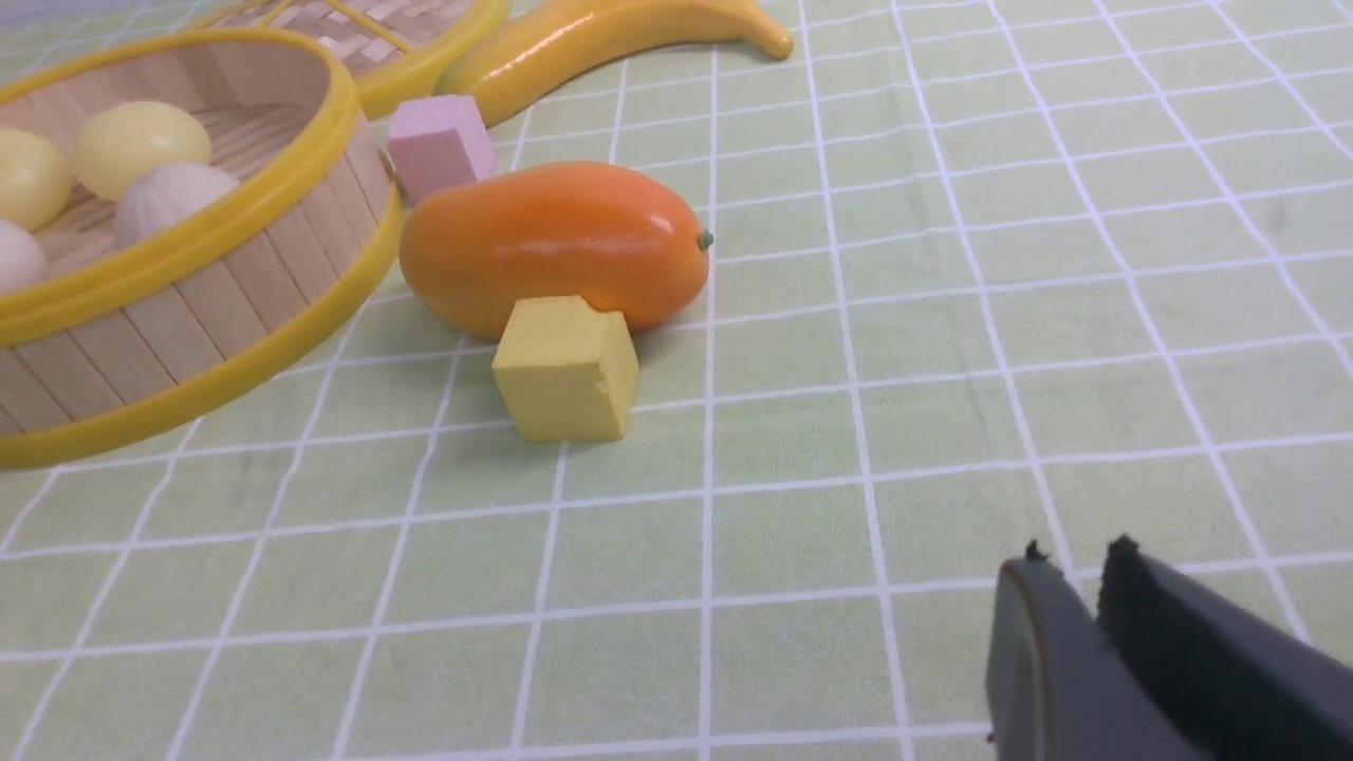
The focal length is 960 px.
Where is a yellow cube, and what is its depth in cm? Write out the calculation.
Position in the image: (566, 367)
Edge pixels: (564, 296), (566, 441)
Size in the image = √((566 − 564)² + (441 − 296)²) = 145 px
True size ≈ 5.0 cm
Depth = focal length × true size ÷ size in the image = 960 × 5.0 ÷ 145 = 33.1 cm
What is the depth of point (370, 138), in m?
0.425
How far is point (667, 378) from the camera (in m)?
0.342
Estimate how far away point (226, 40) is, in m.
0.466
